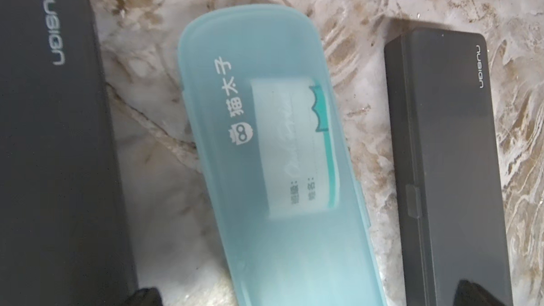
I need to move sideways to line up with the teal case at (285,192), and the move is 1.1 centimeters to the left.
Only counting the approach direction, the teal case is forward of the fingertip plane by 5.5 centimeters.
